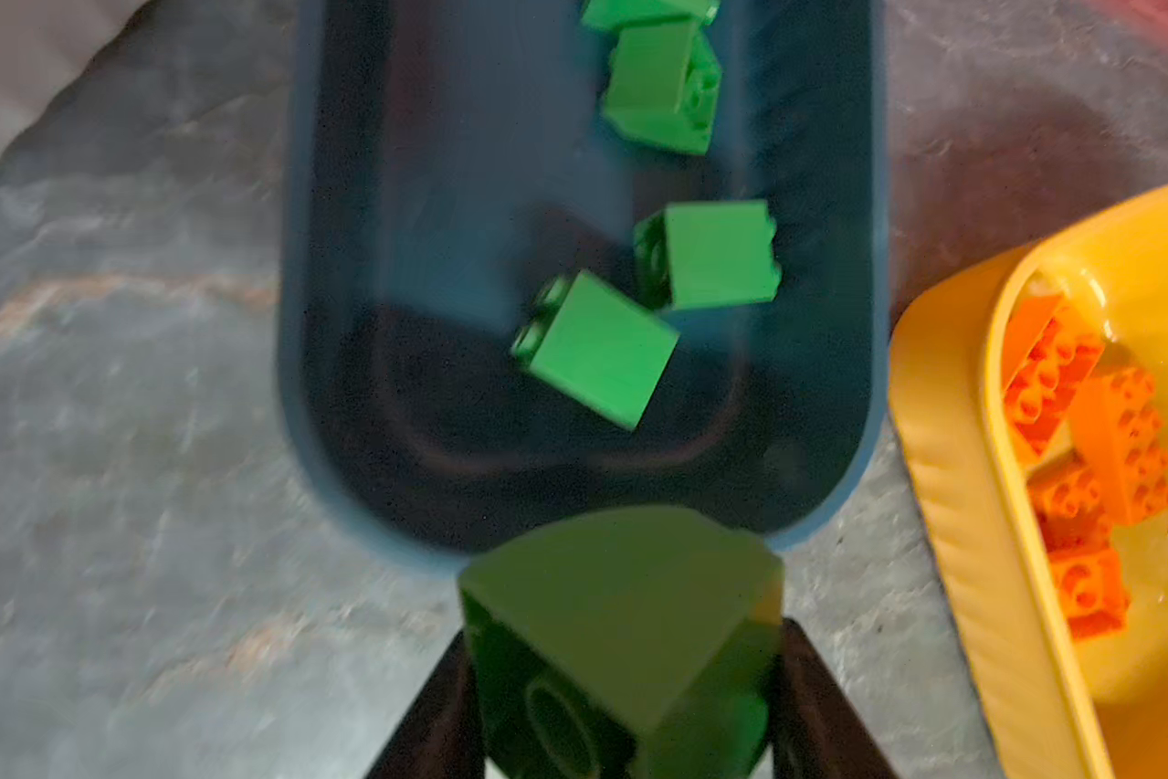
[request] To slide the stray orange brick located at (x=1085, y=574) toward the centre of the photo, which side of it should you push on, left or right?
[reply] right
[request] Packing a shelf left to right in the order shown in the photo, does the green brick located at (x=592, y=342) go in before or after the stray orange brick located at (x=1085, y=574)?
[reply] before
[request] Taking image rows numbered from the top, is the row of the green brick located at (x=592, y=342) minus the row of the stray orange brick located at (x=1085, y=574) positive or negative?
[reply] negative
